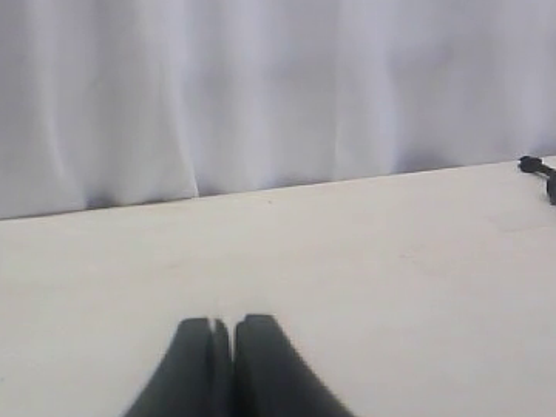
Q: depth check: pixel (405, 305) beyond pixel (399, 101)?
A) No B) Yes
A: A)
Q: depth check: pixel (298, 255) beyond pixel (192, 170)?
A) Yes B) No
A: B)
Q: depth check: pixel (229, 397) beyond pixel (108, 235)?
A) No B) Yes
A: A)
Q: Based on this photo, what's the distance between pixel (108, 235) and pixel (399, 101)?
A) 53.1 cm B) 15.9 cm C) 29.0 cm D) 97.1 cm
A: C)
